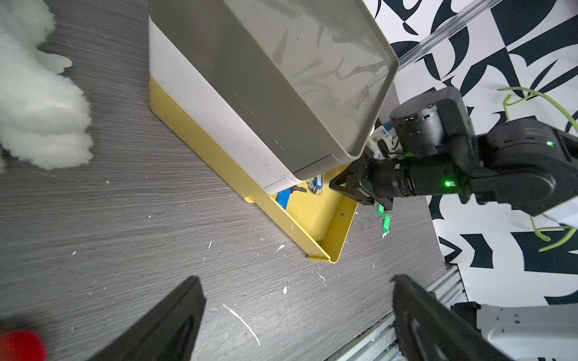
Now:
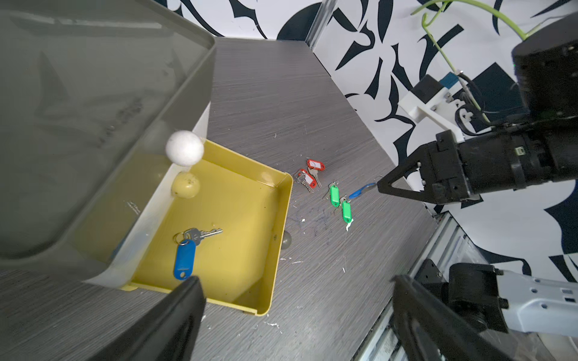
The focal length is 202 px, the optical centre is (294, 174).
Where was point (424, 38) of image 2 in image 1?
[499, 113]
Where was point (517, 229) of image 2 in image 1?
[514, 303]
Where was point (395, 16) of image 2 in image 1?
[480, 85]
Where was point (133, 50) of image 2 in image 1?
[364, 53]
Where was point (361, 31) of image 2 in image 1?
[444, 82]
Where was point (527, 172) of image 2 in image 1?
moved
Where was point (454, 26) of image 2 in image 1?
[530, 116]
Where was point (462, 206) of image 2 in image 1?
[470, 265]
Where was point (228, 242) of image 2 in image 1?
[307, 201]
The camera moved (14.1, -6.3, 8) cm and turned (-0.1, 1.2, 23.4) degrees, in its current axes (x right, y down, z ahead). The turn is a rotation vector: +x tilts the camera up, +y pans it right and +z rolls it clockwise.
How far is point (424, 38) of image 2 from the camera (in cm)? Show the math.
Same point in image 1: (499, 113)
Lens distortion: small, but non-square pixels can throw off triangulation
Depth by eye: about 53.7 cm
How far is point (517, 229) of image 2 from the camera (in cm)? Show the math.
Same point in image 1: (514, 303)
Lens distortion: small, but non-square pixels can throw off triangulation
Depth by eye: about 52.6 cm
